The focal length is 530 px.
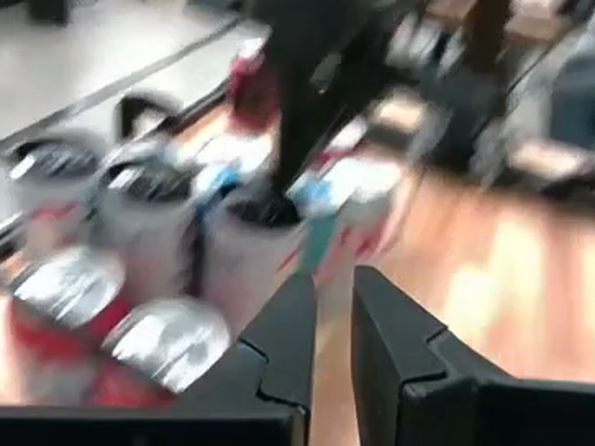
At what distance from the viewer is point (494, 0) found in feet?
1.771

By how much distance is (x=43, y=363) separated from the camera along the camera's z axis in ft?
0.862

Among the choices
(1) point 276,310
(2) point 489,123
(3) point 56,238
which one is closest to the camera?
(1) point 276,310

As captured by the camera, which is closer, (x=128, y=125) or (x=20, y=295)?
(x=20, y=295)

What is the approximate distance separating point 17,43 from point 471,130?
3165 mm

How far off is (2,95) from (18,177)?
2673mm

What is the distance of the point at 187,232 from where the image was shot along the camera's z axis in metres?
0.302

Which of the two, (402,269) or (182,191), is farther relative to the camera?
(402,269)

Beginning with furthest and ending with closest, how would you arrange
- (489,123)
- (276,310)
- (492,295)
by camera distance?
(489,123), (492,295), (276,310)

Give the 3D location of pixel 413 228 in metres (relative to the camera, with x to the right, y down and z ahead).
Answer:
(0.140, 0.006, 0.658)

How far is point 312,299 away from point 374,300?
0.010 meters

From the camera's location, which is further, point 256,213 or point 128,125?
point 128,125

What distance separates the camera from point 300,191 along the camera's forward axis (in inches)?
13.52

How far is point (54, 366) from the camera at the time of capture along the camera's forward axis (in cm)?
26.2

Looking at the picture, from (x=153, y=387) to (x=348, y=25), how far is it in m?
0.188

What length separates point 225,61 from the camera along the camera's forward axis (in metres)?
3.257

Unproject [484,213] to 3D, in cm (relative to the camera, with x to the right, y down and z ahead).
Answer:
(24.2, -1.2, 70.8)

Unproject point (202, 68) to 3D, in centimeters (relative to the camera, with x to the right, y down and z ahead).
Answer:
(-57.7, -93.5, 314.7)

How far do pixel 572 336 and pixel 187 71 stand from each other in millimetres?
2876

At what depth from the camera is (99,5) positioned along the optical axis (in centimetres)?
378.2

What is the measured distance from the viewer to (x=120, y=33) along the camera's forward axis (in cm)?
340.9

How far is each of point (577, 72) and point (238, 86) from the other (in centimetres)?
159.2

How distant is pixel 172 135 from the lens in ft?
2.390
